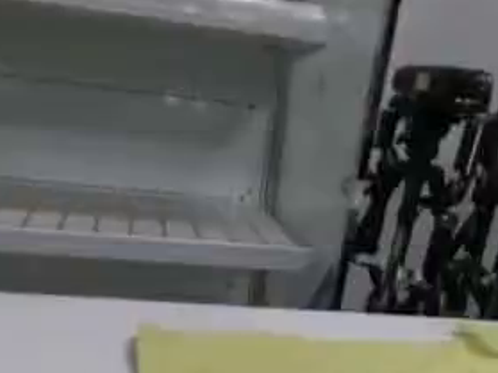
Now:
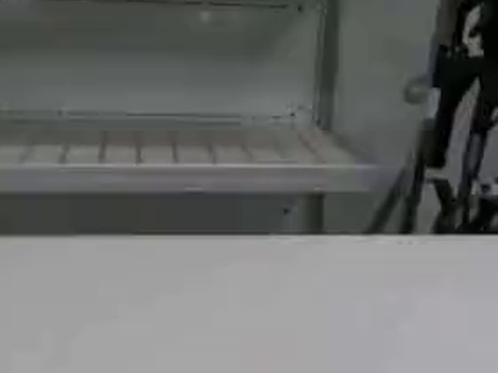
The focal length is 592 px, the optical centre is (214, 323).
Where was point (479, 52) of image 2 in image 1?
[405, 157]
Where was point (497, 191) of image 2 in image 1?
[419, 278]
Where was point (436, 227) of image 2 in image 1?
[367, 306]
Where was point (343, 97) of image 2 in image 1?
[287, 186]
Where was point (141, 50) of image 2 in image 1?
[107, 131]
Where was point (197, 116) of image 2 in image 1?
[154, 193]
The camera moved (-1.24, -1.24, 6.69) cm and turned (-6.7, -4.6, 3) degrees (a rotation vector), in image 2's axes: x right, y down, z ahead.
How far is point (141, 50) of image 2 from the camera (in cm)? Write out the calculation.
In image 1: (107, 131)
Lens distortion: small
Corrected for the turn = (107, 131) rotated by (6.7, 4.6, -3) degrees = (140, 59)
Disparity in y = 59 - 50 = 9 px, too small to triangulate
Depth ≈ 112.0 cm
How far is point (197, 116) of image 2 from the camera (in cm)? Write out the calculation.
In image 1: (154, 193)
Lens distortion: small
Corrected for the turn = (154, 193) rotated by (6.7, 4.6, -3) degrees = (192, 121)
Disparity in x = 192 - 197 = -5 px, too small to triangulate
Depth ≈ 116.5 cm
